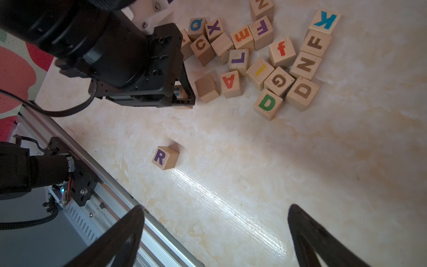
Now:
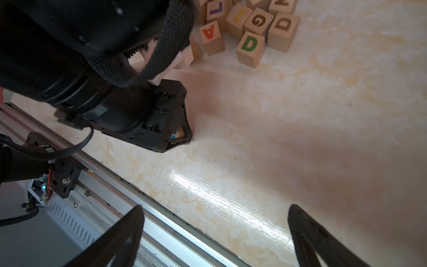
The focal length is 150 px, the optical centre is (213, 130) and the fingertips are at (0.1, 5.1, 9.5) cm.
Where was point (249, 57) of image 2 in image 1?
[265, 114]
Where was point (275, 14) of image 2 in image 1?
[296, 78]
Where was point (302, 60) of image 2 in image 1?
[317, 122]
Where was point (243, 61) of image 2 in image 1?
[259, 113]
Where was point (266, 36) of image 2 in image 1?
[285, 98]
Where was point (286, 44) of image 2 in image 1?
[303, 108]
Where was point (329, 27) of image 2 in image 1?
[348, 95]
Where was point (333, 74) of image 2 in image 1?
[346, 144]
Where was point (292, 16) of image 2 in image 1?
[313, 84]
